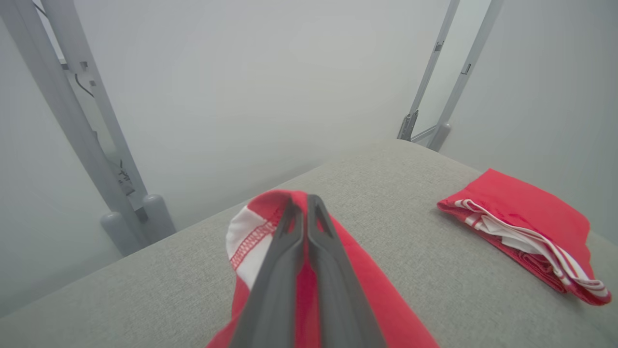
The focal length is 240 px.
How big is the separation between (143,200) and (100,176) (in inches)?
3.88

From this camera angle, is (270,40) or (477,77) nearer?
(270,40)

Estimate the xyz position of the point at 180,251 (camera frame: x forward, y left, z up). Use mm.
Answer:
(263, 143, -91)

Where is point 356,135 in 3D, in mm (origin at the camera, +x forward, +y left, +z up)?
(878, -173, 125)

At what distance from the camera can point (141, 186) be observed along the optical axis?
471 millimetres

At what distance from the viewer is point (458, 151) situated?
0.932m

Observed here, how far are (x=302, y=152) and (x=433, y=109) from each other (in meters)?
0.663

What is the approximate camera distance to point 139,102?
390 millimetres

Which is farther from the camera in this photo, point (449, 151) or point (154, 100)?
point (449, 151)

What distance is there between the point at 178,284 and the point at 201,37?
0.378 m

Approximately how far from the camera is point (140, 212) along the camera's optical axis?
493 mm

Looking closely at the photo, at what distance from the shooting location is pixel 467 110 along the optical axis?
873 millimetres

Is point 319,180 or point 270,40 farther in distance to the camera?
point 270,40

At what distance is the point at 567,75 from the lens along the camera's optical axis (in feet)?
2.100

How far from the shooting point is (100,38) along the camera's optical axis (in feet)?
1.034

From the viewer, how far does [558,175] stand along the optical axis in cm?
70.6

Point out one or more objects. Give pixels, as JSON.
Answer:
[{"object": "red cloth", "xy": [376, 300]}]

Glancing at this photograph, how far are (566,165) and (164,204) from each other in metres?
1.110
